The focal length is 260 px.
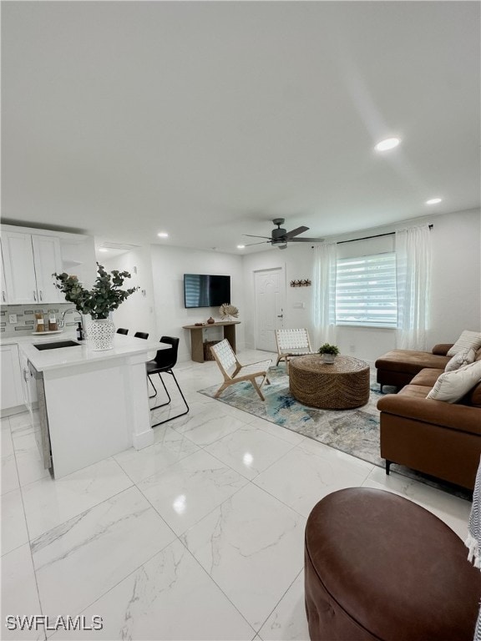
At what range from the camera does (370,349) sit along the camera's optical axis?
16.3 feet

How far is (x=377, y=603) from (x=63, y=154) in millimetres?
3061

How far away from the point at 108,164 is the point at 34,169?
2.16 ft

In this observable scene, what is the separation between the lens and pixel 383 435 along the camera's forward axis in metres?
1.97

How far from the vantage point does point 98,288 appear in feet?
7.69

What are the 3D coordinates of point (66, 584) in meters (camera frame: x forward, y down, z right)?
(1.29, 1.32, -0.87)

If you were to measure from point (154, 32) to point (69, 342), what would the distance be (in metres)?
3.12

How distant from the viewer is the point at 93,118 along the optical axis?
1.65 metres

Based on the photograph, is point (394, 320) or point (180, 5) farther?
point (394, 320)

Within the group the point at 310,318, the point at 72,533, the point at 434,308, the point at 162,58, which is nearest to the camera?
the point at 162,58

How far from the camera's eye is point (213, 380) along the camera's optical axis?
4406mm

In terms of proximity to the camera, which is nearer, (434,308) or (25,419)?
(25,419)

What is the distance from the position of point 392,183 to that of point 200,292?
4173mm

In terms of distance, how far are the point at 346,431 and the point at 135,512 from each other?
2.01m

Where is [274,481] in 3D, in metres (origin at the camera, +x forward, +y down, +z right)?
(1.97, 1.22, 0.26)

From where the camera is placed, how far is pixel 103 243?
16.6ft

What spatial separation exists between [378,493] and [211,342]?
4859mm

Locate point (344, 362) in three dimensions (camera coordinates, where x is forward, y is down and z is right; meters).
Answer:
(3.49, 0.57, 1.40)

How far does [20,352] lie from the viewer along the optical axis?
3148mm

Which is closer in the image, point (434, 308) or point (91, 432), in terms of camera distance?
point (91, 432)

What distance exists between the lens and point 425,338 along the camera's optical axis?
423 centimetres

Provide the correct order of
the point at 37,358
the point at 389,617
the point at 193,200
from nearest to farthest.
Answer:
1. the point at 389,617
2. the point at 37,358
3. the point at 193,200

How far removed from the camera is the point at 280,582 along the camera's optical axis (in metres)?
1.28
